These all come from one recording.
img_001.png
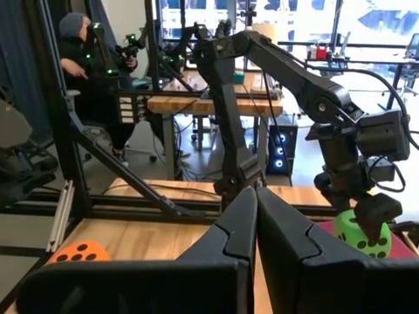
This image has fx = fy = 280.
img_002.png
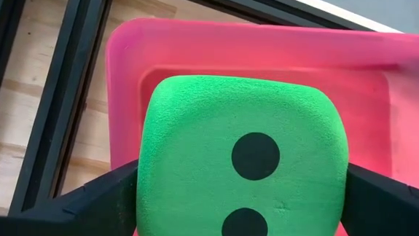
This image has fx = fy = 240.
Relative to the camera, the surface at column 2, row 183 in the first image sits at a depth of 0.49 meters.
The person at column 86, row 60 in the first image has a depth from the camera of 1.83 meters.
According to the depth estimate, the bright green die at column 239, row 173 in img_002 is 0.08 meters from the camera.
